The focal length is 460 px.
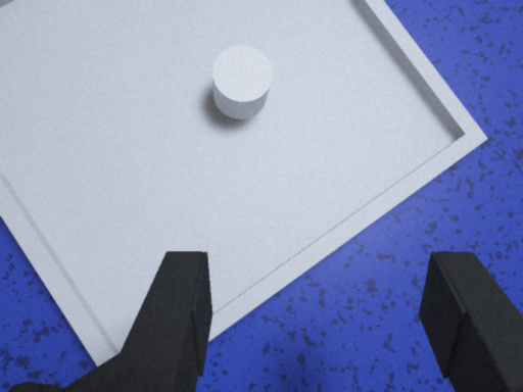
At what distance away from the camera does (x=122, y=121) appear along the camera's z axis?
0.181 metres

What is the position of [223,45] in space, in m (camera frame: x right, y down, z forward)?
(-0.016, -0.063, 0.190)

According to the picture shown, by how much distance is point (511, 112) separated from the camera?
0.659 feet

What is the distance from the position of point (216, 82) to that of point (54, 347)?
0.375 feet

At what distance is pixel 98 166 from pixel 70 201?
0.67 inches

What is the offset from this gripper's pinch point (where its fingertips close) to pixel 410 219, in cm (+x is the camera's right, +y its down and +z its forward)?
(4.9, -1.0, 8.6)

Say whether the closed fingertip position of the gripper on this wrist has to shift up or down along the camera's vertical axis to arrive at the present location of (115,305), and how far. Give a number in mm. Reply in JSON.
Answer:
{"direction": "down", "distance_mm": 21}

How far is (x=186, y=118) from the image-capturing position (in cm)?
18.4

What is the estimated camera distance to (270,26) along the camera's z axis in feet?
0.635

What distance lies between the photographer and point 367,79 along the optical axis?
19.4 centimetres

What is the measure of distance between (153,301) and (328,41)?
0.483 feet

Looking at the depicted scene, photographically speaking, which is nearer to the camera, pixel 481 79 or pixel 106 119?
pixel 106 119

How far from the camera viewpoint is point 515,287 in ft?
0.618

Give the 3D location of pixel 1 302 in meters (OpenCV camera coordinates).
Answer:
(-0.096, 0.040, 0.169)

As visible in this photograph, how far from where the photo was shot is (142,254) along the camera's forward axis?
0.174 metres

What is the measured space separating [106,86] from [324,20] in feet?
0.314

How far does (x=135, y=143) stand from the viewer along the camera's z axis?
0.591ft

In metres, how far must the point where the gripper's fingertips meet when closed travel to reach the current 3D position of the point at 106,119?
0.118

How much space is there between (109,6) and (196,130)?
0.209 ft

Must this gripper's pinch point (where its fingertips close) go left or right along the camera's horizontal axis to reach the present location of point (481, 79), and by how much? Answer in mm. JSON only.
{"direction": "right", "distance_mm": 85}

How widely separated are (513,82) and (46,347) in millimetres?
222

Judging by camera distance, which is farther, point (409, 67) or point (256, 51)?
point (409, 67)

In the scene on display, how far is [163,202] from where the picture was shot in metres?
0.178

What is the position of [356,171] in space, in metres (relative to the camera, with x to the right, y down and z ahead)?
(0.039, -0.010, 0.187)
